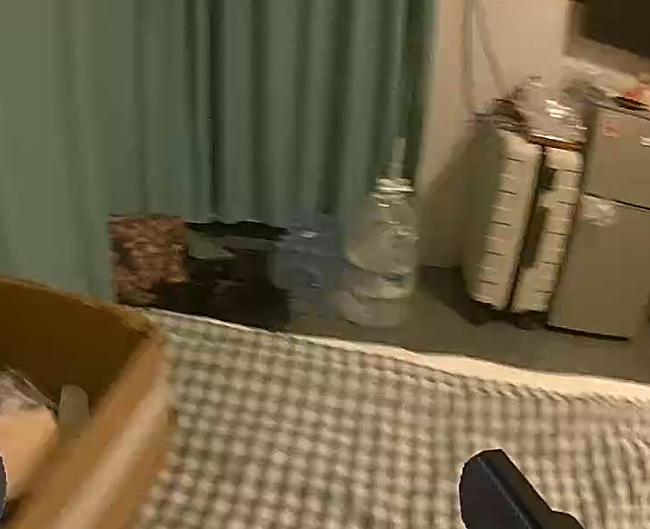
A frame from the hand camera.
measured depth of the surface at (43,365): 1.2 feet.
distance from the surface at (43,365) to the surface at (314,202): 6.0 feet.
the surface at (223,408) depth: 1.5 feet.
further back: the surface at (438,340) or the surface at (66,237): The surface at (438,340).
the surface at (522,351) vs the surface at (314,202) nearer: The surface at (522,351).
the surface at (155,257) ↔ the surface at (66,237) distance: 1.5 feet.
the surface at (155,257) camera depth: 5.5 feet.
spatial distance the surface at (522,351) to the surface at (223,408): 4.7 feet.
